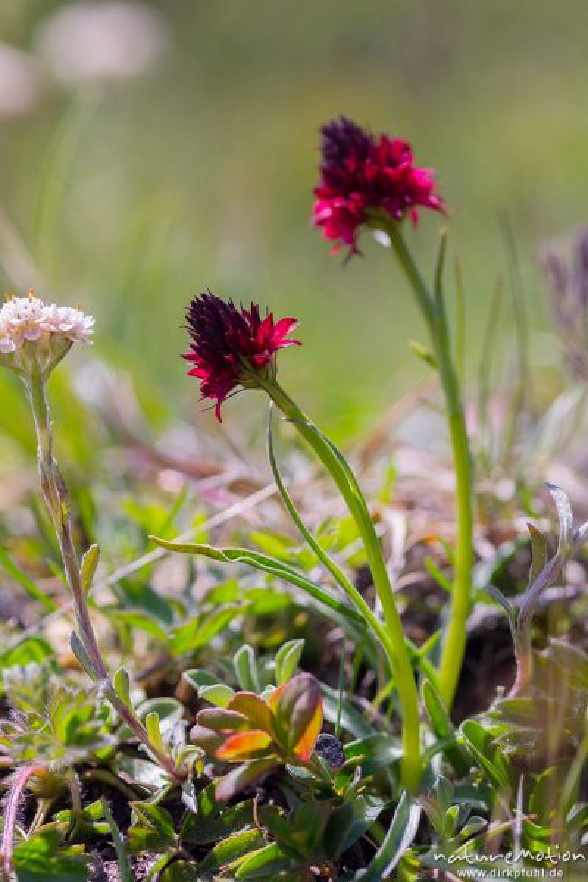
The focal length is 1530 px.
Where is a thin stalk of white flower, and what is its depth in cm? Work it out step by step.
Pixel: (71, 562)
Opposite edges: (27, 377), (174, 776)
Span in the image = √((174 - 27)² + (776 - 377)²) = 425 px
Real span ≈ 7.0 cm
Depth = focal length × real span / span in the image = 1530 × 7.0 / 425 = 25.2 cm
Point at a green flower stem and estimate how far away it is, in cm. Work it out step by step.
Pixel: (460, 462)
Opposite edges: (394, 224), (452, 700)
Span in the image = √((452 - 394)² + (700 - 224)²) = 480 px
Real span ≈ 8.8 cm
Depth = focal length × real span / span in the image = 1530 × 8.8 / 480 = 28.1 cm
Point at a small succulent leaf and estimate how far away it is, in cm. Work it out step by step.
Pixel: (297, 713)
Opposite edges: (297, 754), (299, 673)
Span in the image = √((299 - 297)² + (754 - 673)²) = 81 px
Real span ≈ 1.3 cm
Depth = focal length × real span / span in the image = 1530 × 1.3 / 81 = 24.6 cm
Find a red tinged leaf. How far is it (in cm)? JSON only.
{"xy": [310, 734], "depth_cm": 24.4}
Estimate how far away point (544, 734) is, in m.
0.259
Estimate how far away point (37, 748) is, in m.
0.251
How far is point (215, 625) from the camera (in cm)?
29.6
